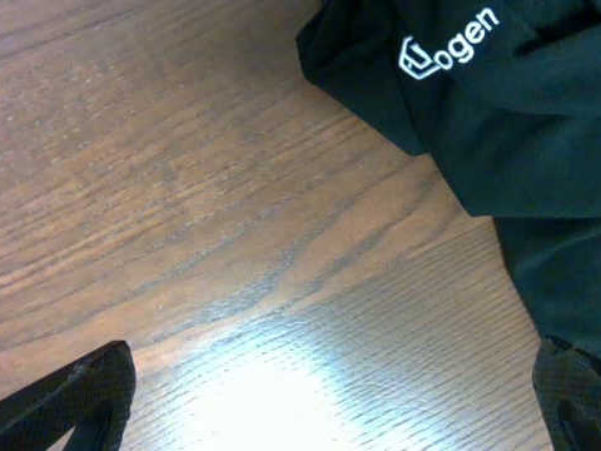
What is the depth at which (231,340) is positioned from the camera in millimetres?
241

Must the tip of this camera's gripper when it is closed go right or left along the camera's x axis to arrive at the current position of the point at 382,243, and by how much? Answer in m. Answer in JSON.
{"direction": "right", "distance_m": 0.042}

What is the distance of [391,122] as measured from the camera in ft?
0.703

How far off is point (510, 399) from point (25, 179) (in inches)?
12.33

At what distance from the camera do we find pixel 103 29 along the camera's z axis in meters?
0.231

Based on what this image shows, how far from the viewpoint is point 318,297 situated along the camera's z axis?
0.240 metres

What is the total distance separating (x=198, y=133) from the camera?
0.235m

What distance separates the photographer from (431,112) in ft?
0.671

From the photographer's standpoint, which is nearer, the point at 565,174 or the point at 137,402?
the point at 565,174

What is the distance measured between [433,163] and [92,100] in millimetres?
198

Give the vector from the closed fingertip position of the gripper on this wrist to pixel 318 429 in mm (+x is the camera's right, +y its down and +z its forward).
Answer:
(4, 88, 149)

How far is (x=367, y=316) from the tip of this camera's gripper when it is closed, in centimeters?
15.1

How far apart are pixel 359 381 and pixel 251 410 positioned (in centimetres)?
6.7

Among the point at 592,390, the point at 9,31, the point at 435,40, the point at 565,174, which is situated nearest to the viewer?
the point at 592,390

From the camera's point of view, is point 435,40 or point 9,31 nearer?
point 435,40

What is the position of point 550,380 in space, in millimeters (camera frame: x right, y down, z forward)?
(54, 33, 83)

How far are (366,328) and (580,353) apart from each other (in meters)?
0.170

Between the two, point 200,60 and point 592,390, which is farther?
point 200,60

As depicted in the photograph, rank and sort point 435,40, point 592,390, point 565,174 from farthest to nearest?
point 565,174
point 435,40
point 592,390

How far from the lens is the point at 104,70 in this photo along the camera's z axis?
23.3 centimetres

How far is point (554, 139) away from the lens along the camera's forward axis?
0.197 metres

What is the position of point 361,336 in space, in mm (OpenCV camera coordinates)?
(37, 66, 241)

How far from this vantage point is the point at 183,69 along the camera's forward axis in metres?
0.233

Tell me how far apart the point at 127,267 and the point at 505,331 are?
0.228 meters

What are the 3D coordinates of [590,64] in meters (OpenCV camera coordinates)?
(0.134, -0.075, 0.177)

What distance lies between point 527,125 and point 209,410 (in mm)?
236

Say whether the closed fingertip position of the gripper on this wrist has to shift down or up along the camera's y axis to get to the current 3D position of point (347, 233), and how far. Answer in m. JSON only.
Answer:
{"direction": "up", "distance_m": 0.030}
